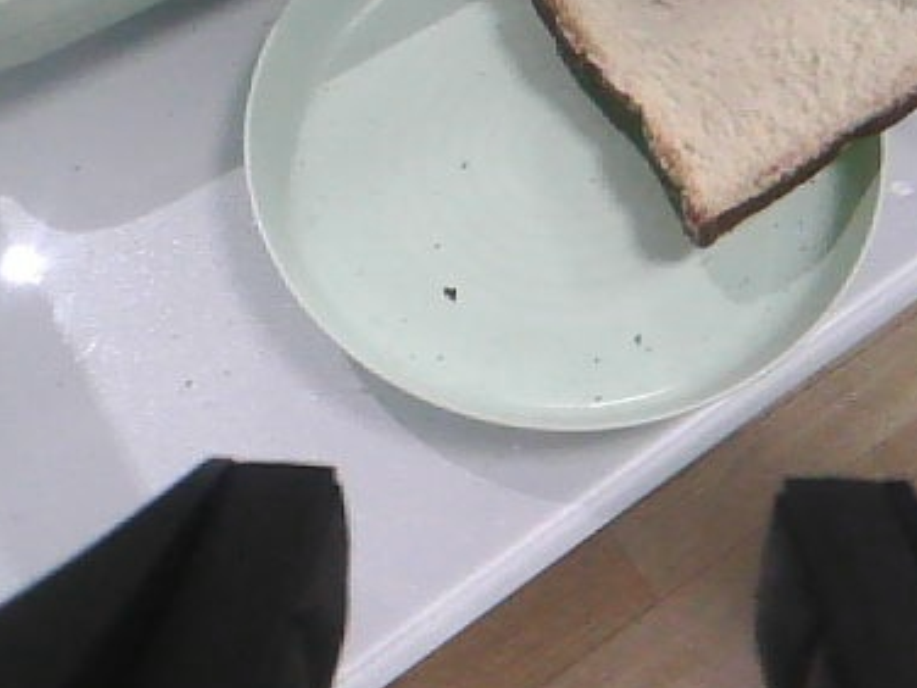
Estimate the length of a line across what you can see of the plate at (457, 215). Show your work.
Actual size ~ 17.6 cm
Edges: (282, 14), (774, 362)
Apparent size = sqrt((774 - 282)**2 + (362 - 14)**2) = 603 px
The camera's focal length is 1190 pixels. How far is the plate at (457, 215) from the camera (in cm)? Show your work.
Distance from the camera = focal length * actual size / apparent size = 1190 * 17.6 / 603 = 34.7 cm
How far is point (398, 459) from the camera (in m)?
0.33
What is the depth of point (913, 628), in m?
0.09
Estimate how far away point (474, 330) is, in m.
0.34
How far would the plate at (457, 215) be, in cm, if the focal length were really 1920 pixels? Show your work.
Distance from the camera = focal length * actual size / apparent size = 1920 * 17.6 / 603 = 56.0 cm
